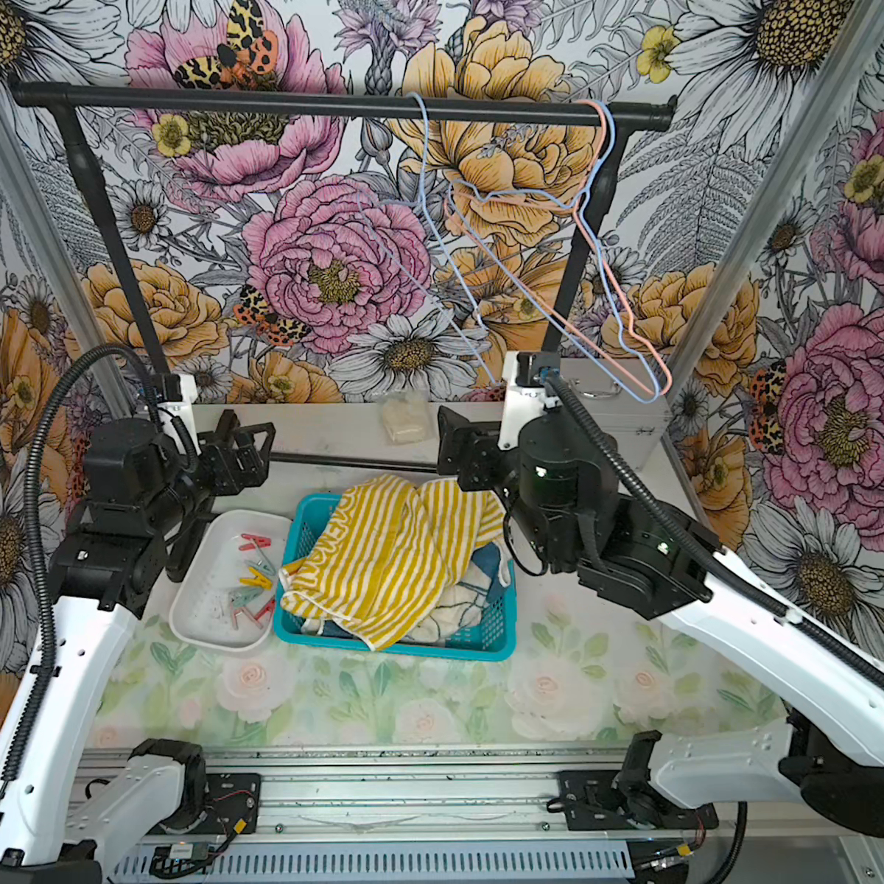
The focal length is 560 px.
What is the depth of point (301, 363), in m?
1.19
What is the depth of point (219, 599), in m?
0.94
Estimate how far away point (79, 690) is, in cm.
42.7
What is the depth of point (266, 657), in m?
0.89
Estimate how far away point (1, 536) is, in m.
0.86
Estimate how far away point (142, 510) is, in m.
0.51
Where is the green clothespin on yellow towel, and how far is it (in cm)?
(238, 597), 92.7 cm
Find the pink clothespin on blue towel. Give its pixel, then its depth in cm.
(244, 609), 92.1 cm
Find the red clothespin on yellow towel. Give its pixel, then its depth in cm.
(264, 614), 91.9 cm
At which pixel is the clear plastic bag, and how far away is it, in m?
(405, 414), 1.230 m
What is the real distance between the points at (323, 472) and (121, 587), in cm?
67.3
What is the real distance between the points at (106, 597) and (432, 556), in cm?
48.1
